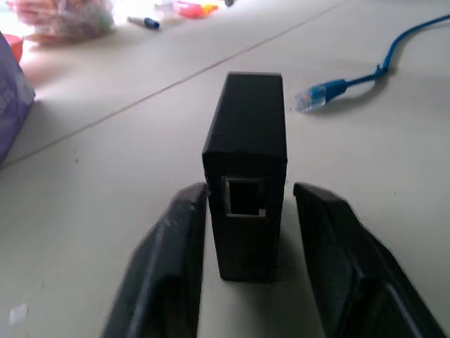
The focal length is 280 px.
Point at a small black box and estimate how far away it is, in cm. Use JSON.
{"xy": [246, 169], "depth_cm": 7.9}
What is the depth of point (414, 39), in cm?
26.2
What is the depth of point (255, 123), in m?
0.089
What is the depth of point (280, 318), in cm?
8.1
